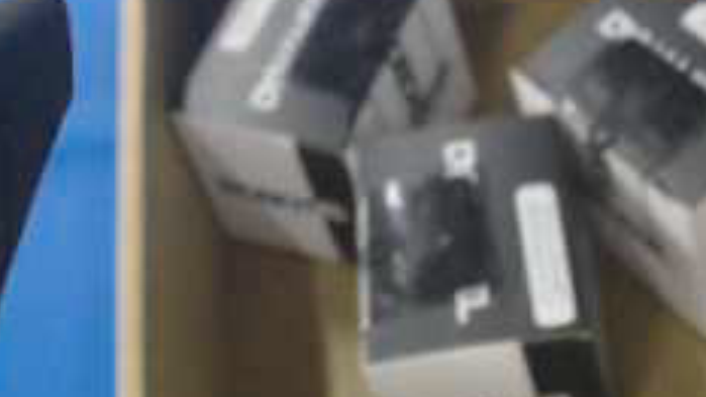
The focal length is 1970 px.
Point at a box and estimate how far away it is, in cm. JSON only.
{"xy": [489, 377], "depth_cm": 41.2}
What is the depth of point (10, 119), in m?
0.144
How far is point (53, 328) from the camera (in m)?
0.496
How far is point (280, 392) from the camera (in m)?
0.464
